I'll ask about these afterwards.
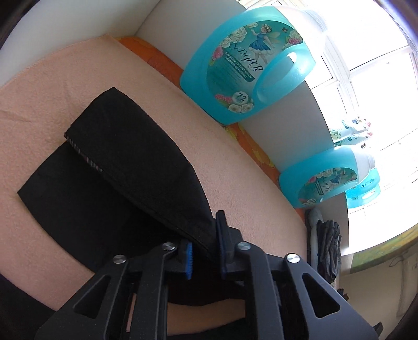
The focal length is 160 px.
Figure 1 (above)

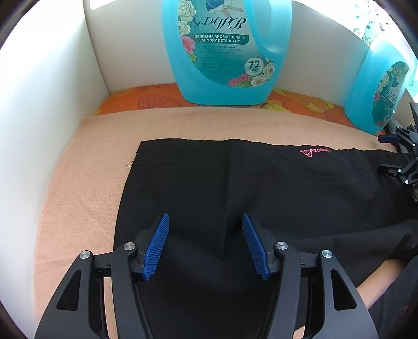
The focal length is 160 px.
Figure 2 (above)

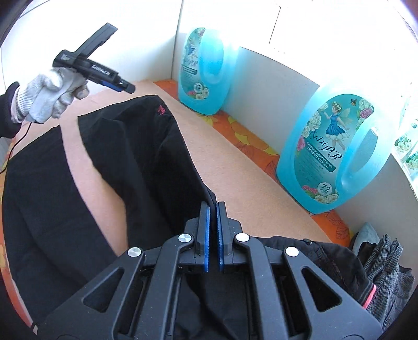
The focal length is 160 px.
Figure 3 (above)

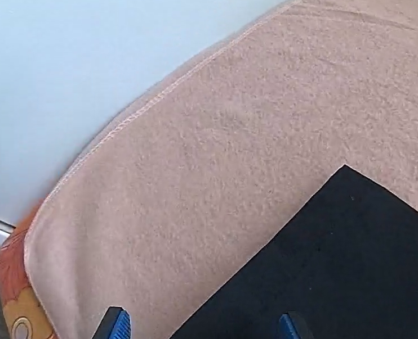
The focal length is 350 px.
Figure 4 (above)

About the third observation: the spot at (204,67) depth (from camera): 321mm
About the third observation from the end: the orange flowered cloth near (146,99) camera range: 236mm
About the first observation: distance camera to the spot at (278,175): 421mm
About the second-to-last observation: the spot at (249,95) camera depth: 343mm
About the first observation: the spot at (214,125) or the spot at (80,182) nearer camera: The spot at (80,182)
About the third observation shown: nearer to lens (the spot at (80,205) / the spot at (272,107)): The spot at (80,205)
